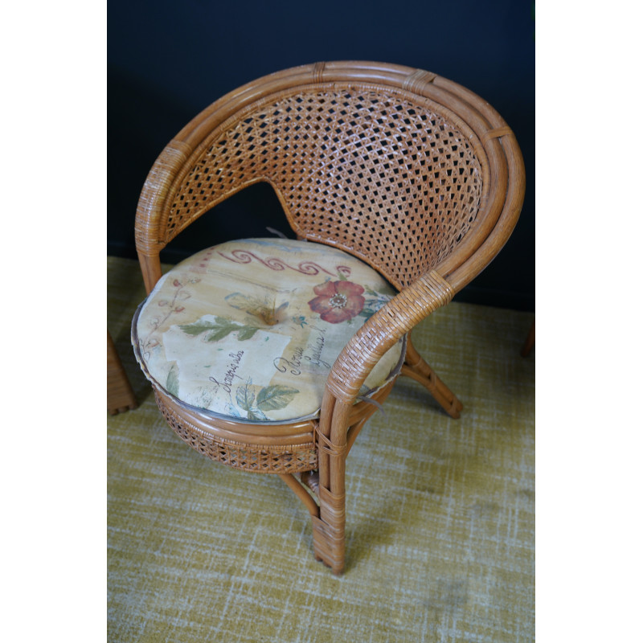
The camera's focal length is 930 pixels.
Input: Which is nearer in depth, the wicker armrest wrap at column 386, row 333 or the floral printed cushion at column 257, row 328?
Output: the wicker armrest wrap
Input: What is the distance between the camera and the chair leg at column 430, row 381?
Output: 172 centimeters
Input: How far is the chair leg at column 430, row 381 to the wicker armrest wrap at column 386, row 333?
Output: 50 centimeters
